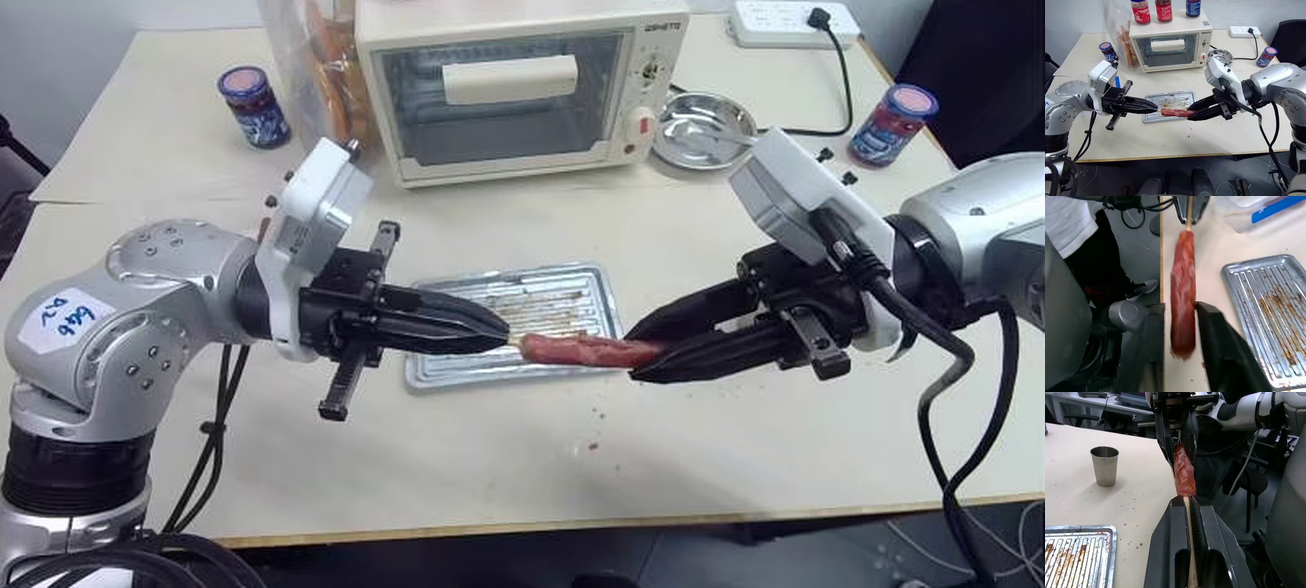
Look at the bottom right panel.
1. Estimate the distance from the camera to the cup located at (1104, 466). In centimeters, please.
34.5 cm
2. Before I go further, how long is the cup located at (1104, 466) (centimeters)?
9.8 cm
